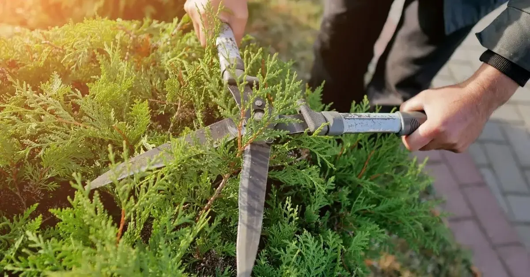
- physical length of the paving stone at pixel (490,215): 0.206 metres
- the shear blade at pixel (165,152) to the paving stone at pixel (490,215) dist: 1.140 metres
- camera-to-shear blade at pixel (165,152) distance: 0.550 metres
